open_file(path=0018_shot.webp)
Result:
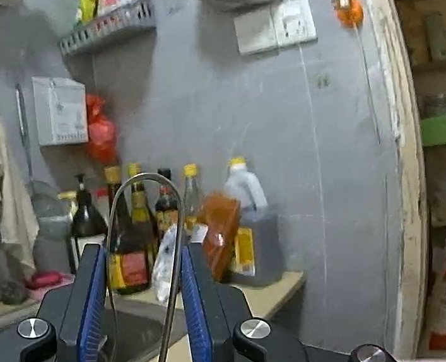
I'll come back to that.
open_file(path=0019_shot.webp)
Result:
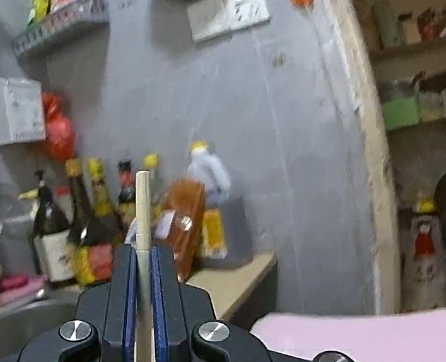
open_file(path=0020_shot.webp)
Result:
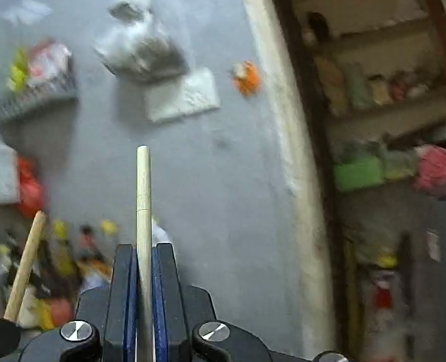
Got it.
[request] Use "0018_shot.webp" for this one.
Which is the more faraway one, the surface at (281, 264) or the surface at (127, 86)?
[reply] The surface at (127, 86)
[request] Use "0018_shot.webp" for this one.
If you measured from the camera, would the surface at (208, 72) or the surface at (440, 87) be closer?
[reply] The surface at (208, 72)
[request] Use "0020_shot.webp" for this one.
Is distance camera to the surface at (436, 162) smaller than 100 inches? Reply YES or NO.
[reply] YES
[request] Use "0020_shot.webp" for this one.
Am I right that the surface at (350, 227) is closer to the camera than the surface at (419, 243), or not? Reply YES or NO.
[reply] NO
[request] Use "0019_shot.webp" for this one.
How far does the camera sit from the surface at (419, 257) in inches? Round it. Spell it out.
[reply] Sixty inches
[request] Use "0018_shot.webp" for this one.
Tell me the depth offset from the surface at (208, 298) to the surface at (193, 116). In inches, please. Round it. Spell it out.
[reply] Thirty-one inches
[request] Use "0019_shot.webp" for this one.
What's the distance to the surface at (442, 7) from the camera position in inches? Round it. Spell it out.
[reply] Sixty-five inches
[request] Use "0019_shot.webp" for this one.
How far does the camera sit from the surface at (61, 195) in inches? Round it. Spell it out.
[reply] Thirty-four inches
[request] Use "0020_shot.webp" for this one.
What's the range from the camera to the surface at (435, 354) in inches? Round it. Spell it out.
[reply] Forty-seven inches
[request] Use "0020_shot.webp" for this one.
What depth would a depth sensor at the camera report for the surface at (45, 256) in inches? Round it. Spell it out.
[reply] Thirty-three inches
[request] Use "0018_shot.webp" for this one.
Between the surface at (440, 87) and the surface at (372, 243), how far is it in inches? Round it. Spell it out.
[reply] Fifty-four inches
